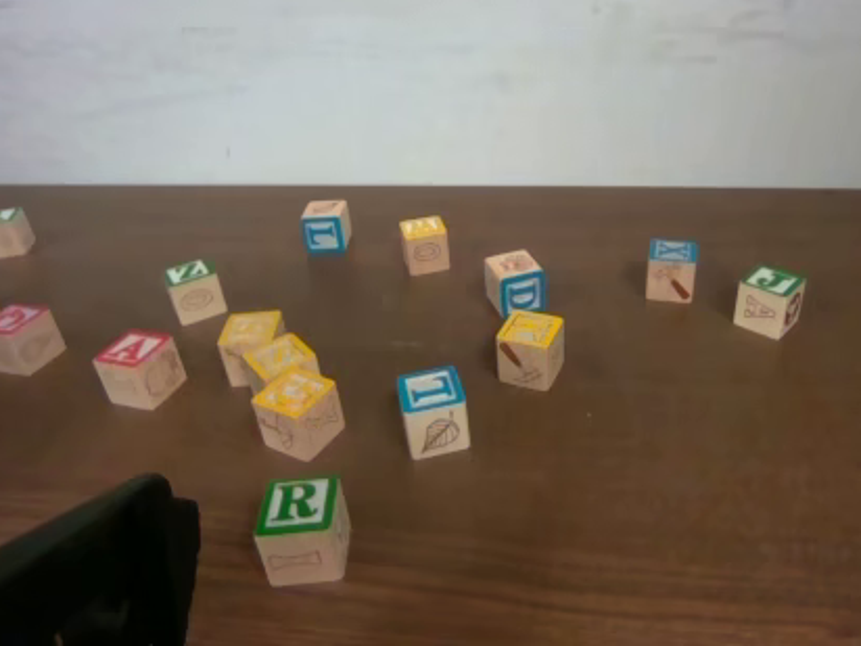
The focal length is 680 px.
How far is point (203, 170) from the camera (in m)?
0.668
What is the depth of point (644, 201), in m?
0.600
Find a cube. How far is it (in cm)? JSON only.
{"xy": [136, 364], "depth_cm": 36.7}
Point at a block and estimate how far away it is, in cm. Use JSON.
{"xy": [304, 529], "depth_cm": 26.7}
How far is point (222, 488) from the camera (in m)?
0.326
